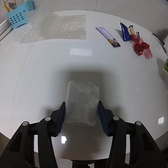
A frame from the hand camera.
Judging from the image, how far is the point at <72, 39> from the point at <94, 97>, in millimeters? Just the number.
158
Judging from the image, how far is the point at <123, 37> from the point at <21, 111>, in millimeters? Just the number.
333
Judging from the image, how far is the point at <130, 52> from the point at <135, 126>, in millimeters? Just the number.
201
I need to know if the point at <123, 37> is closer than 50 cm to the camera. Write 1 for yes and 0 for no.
1
